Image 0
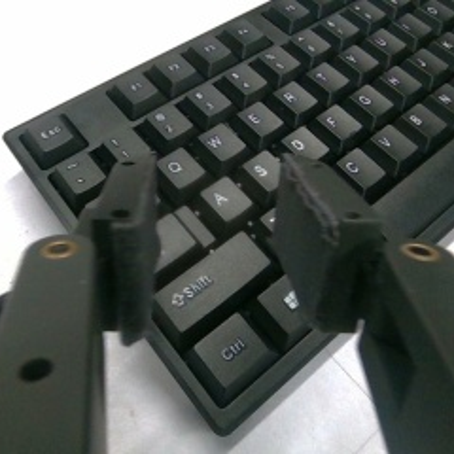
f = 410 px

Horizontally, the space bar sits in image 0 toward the right.
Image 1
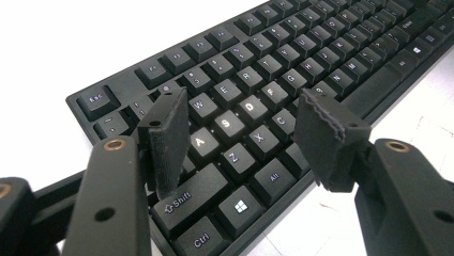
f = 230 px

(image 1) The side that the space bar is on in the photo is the right.
